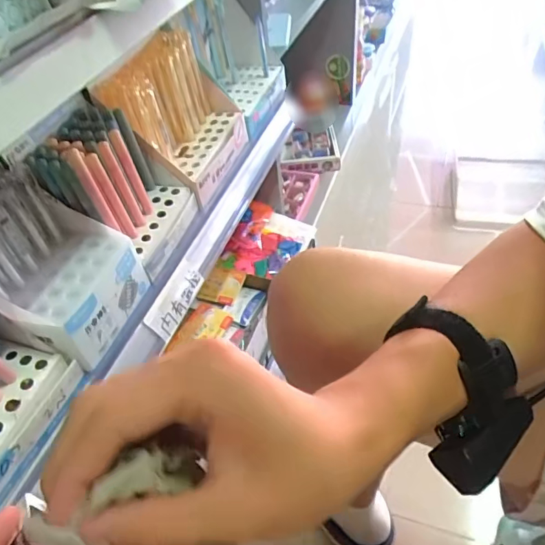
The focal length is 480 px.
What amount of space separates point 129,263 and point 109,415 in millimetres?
268

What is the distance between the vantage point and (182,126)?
23.42 inches

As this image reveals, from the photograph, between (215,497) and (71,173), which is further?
(71,173)

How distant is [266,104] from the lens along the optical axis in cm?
68.8

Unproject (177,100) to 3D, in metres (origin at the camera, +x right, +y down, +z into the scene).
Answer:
(-0.113, -0.206, 0.575)

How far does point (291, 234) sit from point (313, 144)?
0.47 metres

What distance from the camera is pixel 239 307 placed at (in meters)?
0.75

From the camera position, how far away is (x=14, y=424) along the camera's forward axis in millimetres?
352

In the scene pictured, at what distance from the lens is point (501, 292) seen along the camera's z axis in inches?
11.52

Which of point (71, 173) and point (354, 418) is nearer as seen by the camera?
point (354, 418)

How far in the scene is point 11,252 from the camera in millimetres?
404

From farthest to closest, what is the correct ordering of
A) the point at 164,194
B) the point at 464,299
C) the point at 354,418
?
1. the point at 164,194
2. the point at 464,299
3. the point at 354,418

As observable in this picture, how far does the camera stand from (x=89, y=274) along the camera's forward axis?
408 millimetres

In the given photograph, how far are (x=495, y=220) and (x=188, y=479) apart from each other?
3.886ft

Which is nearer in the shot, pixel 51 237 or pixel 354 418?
pixel 354 418

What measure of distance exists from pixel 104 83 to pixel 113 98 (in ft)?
0.07

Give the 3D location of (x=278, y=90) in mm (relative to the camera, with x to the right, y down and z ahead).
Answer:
(9, -271, 714)

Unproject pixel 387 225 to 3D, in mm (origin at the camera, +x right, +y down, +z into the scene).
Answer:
(307, -126, 1280)

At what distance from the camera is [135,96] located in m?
0.49

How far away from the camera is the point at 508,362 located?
0.27m

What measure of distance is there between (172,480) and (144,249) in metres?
0.30

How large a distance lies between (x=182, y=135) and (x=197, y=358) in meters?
0.46

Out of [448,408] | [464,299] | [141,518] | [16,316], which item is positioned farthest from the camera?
[16,316]
